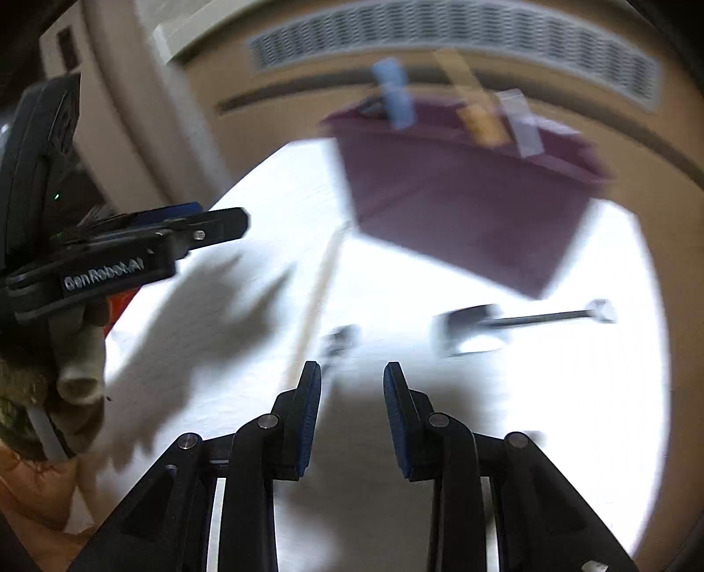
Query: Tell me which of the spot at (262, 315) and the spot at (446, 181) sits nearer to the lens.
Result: the spot at (446, 181)
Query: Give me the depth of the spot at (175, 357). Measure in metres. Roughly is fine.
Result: about 0.20 m
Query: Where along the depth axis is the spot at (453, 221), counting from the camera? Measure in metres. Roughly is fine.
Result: about 0.16 m
